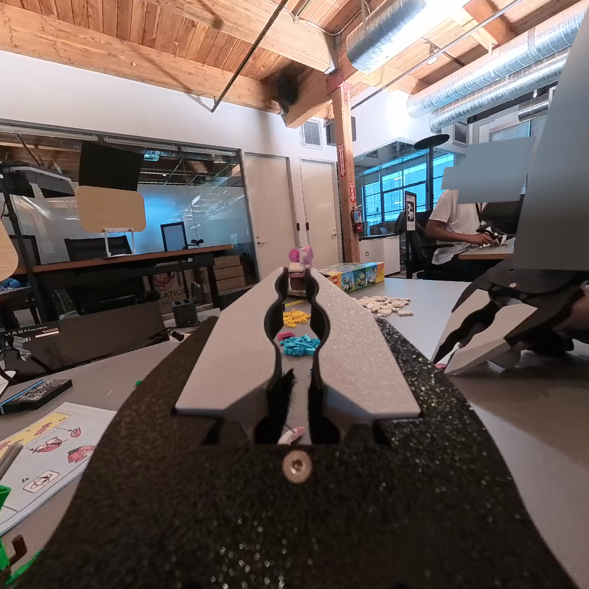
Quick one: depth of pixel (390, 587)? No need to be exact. 4 centimetres
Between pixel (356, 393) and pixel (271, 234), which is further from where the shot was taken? pixel (271, 234)
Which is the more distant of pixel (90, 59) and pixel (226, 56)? pixel (226, 56)
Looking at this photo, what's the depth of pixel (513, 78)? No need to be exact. 374 centimetres
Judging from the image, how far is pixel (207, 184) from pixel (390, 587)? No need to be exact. 445 centimetres
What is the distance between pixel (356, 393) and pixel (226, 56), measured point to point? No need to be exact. 481 centimetres
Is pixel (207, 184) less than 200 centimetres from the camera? nope
